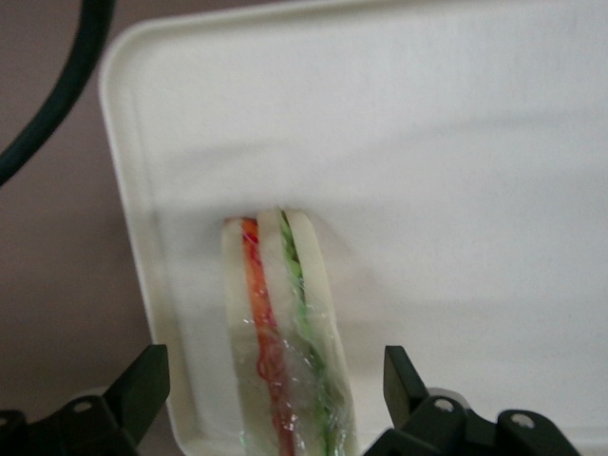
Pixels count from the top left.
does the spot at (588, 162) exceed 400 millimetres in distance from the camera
No
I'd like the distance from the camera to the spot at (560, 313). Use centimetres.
20.9 centimetres
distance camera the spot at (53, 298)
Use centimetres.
23.0 centimetres
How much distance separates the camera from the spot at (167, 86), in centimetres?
19.3 centimetres
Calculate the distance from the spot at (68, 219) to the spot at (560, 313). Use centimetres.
29.1 centimetres
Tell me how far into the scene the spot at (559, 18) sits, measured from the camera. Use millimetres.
173 millimetres
